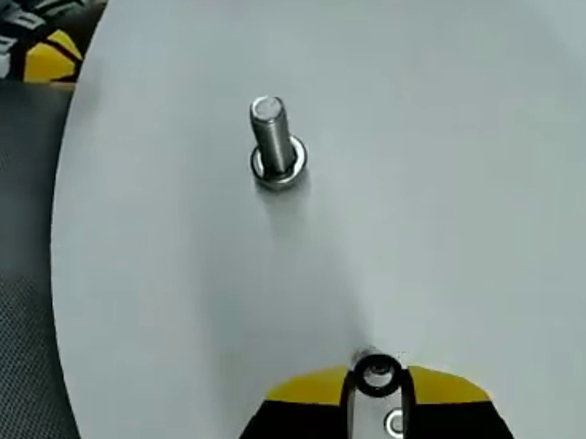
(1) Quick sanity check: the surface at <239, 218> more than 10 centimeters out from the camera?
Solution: Yes
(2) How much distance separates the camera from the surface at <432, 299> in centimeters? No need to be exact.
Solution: 18 centimeters
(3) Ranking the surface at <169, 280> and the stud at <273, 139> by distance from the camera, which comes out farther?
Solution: The surface at <169, 280>
